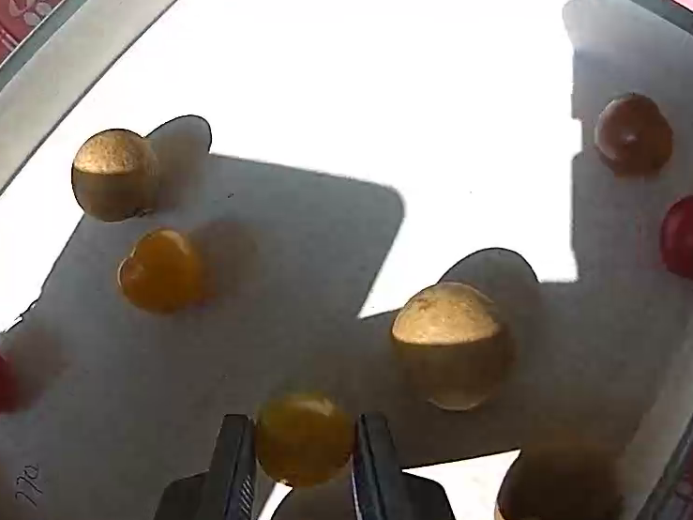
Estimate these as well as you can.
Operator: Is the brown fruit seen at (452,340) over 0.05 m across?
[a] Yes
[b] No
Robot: [b] No
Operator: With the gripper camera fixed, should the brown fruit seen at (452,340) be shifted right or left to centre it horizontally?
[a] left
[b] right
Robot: [a] left
